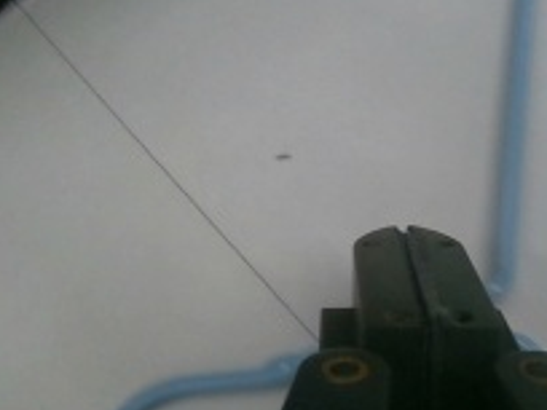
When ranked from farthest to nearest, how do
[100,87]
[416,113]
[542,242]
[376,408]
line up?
[100,87] > [416,113] > [542,242] > [376,408]

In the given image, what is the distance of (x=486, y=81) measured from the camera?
14.4 centimetres

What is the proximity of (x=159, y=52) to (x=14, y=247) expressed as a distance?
6.5 cm

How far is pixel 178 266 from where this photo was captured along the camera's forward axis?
143mm

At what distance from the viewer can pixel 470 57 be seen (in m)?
0.147

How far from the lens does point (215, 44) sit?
6.60 inches

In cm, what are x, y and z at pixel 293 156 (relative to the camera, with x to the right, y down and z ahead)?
(0.6, -1.2, 14.8)

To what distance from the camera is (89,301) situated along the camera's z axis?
14.5 cm

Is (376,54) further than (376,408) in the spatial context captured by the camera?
Yes

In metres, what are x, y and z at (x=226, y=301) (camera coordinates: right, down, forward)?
(-0.010, 0.023, 0.137)

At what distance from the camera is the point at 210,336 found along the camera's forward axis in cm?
13.4

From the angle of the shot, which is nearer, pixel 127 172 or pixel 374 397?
pixel 374 397

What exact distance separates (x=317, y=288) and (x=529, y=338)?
0.048 metres

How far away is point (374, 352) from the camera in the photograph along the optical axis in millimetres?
71

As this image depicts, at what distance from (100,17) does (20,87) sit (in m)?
0.030

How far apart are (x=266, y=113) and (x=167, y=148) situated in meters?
0.027

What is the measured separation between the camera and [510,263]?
12.4cm

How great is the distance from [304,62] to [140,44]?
4.8 cm

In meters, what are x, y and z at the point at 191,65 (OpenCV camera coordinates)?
(-0.021, -0.038, 0.166)

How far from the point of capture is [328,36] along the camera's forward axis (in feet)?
0.526

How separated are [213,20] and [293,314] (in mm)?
89

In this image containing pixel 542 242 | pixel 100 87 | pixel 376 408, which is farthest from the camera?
pixel 100 87

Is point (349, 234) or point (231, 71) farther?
point (231, 71)
